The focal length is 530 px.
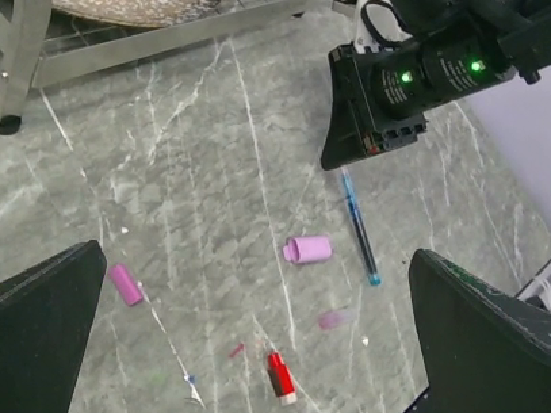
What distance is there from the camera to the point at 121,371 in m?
0.37

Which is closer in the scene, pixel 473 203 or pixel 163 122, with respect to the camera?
pixel 163 122

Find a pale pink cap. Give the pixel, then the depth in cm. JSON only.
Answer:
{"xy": [309, 251], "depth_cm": 48.6}

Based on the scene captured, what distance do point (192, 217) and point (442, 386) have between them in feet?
1.16

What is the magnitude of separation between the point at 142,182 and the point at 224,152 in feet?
0.30

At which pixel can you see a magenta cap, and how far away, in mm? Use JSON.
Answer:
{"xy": [126, 286], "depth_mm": 393}

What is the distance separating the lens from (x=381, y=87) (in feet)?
1.45

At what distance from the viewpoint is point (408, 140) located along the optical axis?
479 millimetres

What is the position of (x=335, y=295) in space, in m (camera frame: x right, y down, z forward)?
(0.056, 0.084, 0.503)

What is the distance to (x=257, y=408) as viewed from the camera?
416 millimetres

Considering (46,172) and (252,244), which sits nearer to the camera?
(46,172)

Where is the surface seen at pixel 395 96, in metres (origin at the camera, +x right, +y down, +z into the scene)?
(0.099, -0.091, 0.435)

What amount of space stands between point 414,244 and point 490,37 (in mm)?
274

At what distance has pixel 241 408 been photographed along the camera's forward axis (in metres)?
0.41

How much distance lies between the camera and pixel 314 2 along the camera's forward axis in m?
0.60

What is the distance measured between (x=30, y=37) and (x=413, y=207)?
0.45 metres

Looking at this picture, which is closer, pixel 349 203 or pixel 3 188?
pixel 3 188

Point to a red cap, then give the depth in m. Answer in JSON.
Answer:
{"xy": [279, 375], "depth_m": 0.426}

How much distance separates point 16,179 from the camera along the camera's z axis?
38.7 centimetres

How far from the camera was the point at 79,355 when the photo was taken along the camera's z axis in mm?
133
